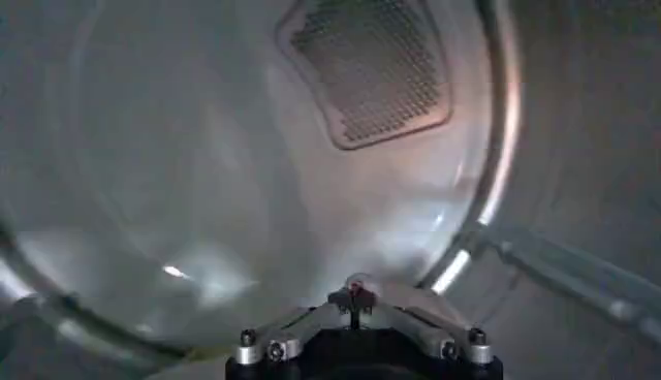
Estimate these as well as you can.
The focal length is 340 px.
In camera coordinates, the perforated vent panel at [367, 66] has a depth of 38 cm.
The scene depth at the spot at [406, 171] is 41 cm.
The spot at [349, 58] appears at a camera distance of 37 cm.
The segment joining the spot at [511, 335] and the perforated vent panel at [367, 66] has a length of 32 cm.
Measured in 3D, the distance from the spot at [406, 171] to the spot at [186, 351] is 35 cm.
Looking through the camera, the spot at [68, 313] is about 39 cm away.
